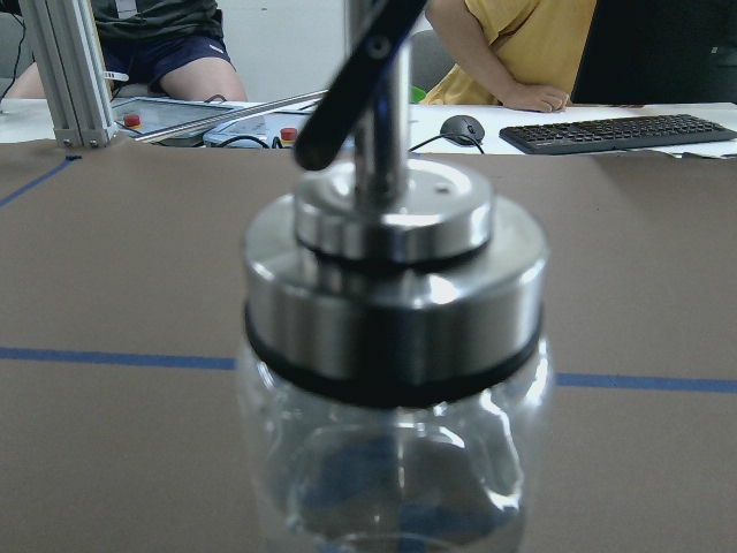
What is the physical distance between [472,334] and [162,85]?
1.662m

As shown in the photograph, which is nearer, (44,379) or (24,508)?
(24,508)

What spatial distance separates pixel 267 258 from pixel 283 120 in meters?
1.017

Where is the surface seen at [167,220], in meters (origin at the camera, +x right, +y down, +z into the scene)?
(-0.182, -0.049, 0.479)

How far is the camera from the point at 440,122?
113.0cm

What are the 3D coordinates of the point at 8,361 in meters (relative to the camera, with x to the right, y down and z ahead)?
(-0.213, 0.051, 0.312)

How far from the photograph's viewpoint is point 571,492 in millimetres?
237

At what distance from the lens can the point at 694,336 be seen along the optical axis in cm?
33.4

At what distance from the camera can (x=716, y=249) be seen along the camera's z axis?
1.429 feet

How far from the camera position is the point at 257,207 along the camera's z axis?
1.657 feet

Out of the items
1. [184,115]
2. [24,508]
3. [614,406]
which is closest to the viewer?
[24,508]

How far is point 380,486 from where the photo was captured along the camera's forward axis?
119mm

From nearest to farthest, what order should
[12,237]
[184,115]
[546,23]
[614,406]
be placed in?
[614,406], [12,237], [184,115], [546,23]

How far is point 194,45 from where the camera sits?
1.540 m

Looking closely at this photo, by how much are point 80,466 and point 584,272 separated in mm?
347

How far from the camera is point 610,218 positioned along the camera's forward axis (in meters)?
0.486

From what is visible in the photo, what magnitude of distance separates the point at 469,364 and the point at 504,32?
131.7 cm

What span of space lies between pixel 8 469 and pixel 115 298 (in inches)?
5.69

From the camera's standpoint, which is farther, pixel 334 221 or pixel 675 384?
pixel 675 384

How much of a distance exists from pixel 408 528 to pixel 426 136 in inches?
38.04

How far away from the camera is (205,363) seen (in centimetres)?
31.1

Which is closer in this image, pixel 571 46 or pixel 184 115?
pixel 184 115

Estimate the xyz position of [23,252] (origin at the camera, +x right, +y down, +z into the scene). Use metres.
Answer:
(-0.279, -0.018, 0.428)
